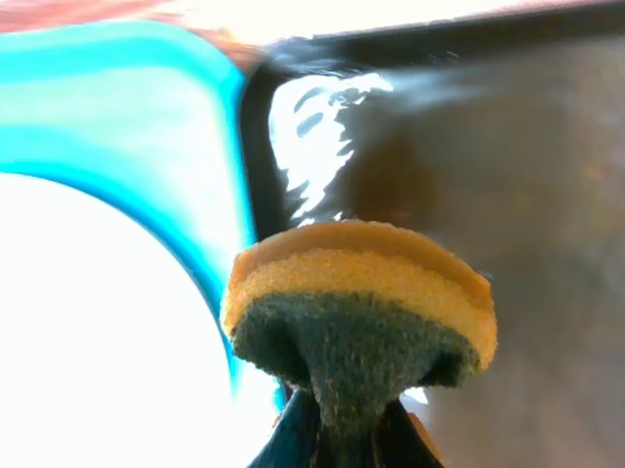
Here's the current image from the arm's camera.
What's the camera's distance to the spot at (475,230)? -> Roughly 181 mm
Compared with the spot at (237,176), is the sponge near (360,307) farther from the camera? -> No
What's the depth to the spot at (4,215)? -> Roughly 206 mm
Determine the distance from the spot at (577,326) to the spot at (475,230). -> Roughly 67 mm
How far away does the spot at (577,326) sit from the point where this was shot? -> Roughly 185 mm
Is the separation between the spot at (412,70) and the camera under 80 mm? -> No
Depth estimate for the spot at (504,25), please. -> Roughly 158 mm
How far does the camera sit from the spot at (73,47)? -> Roughly 177 mm
